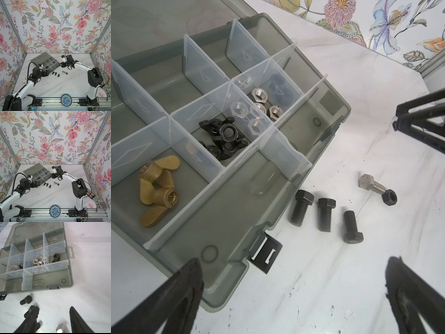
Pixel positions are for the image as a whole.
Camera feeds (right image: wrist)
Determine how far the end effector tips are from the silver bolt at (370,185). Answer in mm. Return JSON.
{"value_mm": 253}
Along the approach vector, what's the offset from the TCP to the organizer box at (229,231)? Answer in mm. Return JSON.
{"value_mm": 88}
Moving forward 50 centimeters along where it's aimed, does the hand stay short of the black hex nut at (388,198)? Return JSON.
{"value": false}
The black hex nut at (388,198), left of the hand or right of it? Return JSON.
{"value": "right"}
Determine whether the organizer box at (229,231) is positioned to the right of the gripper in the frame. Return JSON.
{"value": false}
